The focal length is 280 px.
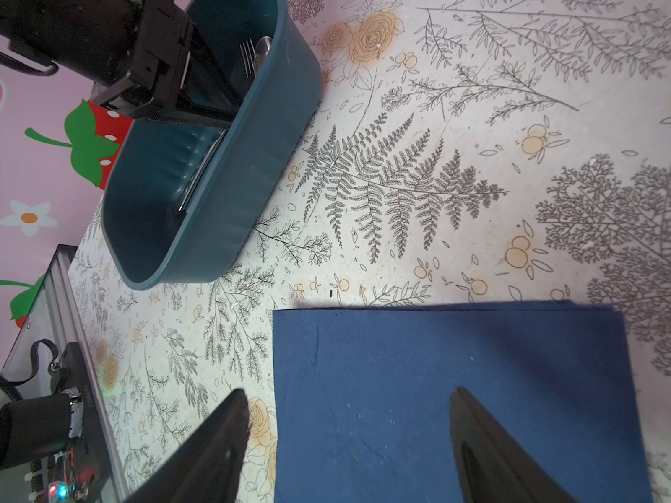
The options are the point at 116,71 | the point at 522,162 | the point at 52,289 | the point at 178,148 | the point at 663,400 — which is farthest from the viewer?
the point at 52,289

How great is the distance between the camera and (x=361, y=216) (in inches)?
8.04

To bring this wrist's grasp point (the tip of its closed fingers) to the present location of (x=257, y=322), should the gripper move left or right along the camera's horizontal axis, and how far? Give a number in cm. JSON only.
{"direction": "left", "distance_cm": 6.9}

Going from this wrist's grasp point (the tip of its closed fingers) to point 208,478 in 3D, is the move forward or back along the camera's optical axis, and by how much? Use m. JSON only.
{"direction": "back", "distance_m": 0.023}

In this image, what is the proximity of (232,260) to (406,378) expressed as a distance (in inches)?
6.92

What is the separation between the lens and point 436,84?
189 mm

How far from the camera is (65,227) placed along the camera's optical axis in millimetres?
532

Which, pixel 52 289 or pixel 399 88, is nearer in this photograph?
pixel 399 88

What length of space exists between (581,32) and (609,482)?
0.680ft

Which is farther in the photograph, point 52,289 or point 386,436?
point 52,289

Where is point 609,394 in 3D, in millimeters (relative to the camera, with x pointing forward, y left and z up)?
(117, -118, -58)

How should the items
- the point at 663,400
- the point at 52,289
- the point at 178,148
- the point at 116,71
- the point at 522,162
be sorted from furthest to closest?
the point at 52,289
the point at 178,148
the point at 116,71
the point at 522,162
the point at 663,400

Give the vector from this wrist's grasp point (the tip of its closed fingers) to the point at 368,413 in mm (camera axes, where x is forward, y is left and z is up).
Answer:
(79, -17, -44)

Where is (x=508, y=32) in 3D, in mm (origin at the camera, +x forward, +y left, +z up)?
(168, -108, 128)

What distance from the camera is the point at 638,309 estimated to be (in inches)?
4.68

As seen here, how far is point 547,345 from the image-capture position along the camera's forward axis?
0.131 metres

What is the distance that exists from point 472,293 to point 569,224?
0.057 metres

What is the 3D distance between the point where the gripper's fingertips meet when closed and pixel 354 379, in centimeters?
9.2

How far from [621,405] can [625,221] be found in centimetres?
7.6

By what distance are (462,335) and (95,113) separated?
0.621 metres

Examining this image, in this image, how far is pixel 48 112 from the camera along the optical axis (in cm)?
44.3

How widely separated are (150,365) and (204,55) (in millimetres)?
293

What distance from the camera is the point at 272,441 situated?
0.700 ft

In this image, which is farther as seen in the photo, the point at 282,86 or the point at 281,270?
the point at 281,270

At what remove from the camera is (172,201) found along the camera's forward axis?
332mm

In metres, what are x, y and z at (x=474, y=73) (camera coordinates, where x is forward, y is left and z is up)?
(0.176, -0.090, 0.108)

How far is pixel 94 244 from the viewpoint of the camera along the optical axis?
0.462m
